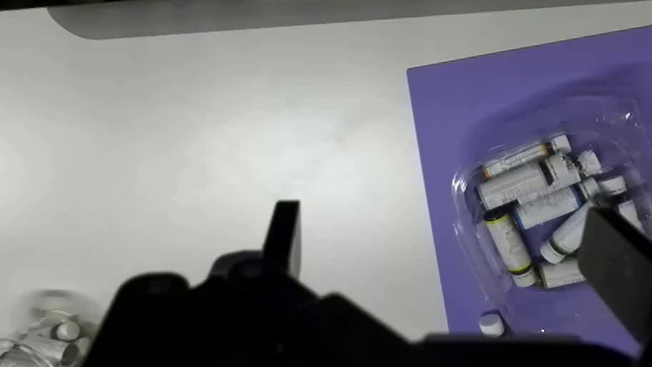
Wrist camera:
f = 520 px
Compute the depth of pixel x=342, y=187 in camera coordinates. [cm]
Roughly 52.5 centimeters from the viewpoint.

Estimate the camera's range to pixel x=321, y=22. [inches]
I'd say 18.9 inches.

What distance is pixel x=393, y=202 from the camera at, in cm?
Looks like 51.9 centimeters.

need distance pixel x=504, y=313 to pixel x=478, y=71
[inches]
Close to 9.7 inches.

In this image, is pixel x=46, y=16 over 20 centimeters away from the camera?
Yes

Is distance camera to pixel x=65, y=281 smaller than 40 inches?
Yes

